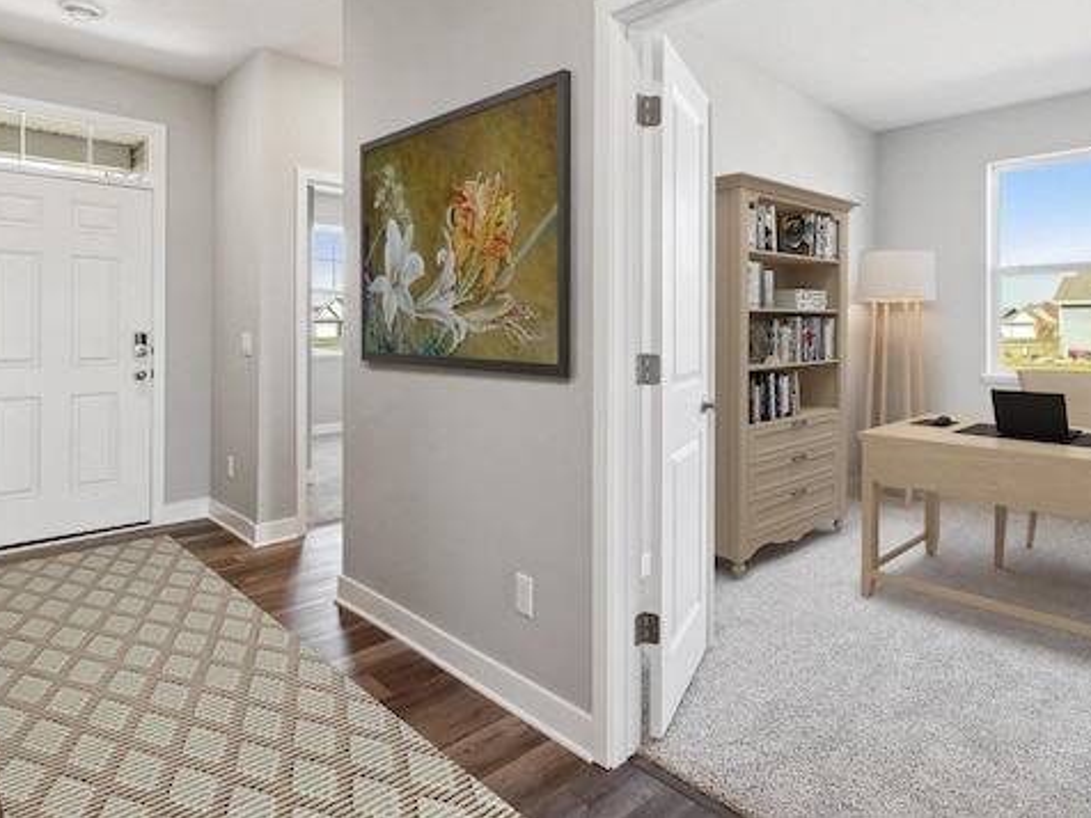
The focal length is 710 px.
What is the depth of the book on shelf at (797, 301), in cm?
379.5
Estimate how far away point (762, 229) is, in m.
3.51
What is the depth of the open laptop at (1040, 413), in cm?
277.3
